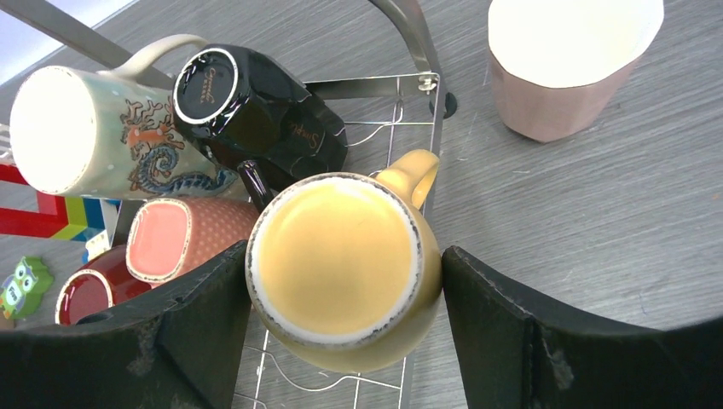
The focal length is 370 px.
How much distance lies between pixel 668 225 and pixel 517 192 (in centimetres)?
10.0

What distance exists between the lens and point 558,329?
0.065 m

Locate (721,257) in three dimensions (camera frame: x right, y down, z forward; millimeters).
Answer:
(240, 32, 240)

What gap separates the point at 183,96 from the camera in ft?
0.698

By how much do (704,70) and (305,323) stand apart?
1.095ft

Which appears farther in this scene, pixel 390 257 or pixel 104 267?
pixel 104 267

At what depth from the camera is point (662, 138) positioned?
26.4 centimetres

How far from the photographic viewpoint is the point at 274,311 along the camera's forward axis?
0.373 ft

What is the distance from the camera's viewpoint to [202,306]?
0.313 ft

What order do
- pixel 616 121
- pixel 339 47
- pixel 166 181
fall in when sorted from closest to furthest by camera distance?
pixel 166 181
pixel 616 121
pixel 339 47

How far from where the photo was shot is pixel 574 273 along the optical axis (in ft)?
0.879

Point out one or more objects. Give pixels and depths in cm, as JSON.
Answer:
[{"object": "yellow cup", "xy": [337, 256], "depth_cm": 11.7}]

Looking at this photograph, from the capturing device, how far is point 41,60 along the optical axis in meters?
0.581

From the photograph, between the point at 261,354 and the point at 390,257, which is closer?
the point at 390,257

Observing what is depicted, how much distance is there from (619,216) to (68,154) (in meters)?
0.358

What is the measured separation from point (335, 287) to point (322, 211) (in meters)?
0.025

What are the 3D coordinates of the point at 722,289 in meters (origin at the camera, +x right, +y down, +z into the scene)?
(0.238, 0.052, 0.238)

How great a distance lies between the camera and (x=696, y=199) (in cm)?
25.1
